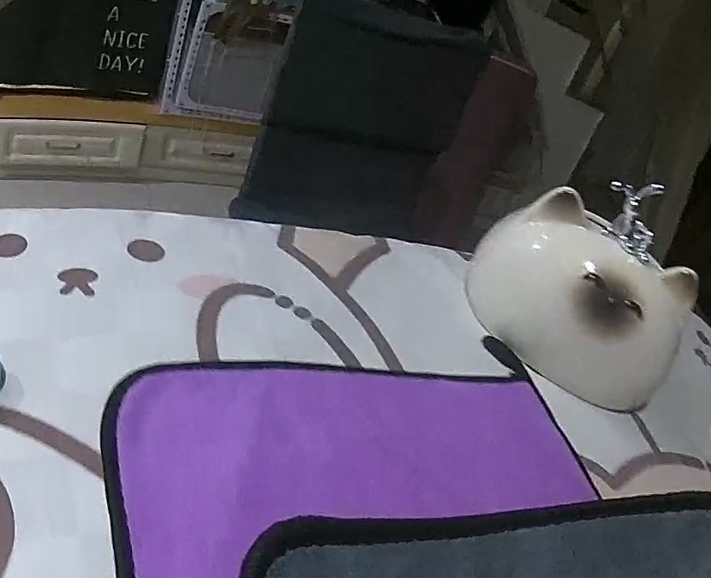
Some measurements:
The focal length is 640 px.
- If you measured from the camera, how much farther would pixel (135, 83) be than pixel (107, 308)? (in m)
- about 1.461 m
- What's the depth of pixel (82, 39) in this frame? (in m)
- about 1.667 m
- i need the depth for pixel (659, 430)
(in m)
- about 0.472 m
